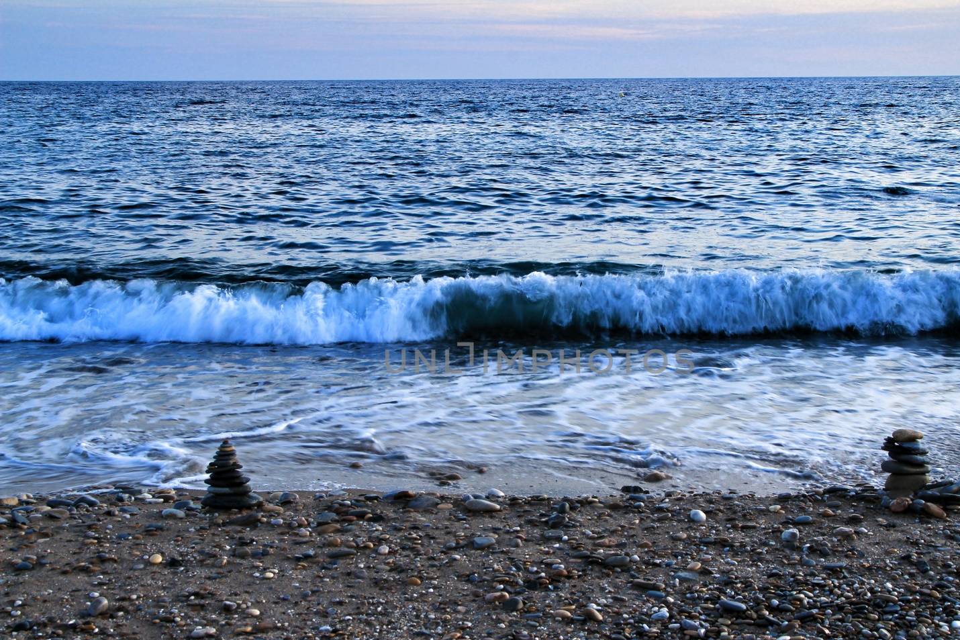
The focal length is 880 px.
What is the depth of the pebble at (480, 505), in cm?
474.6
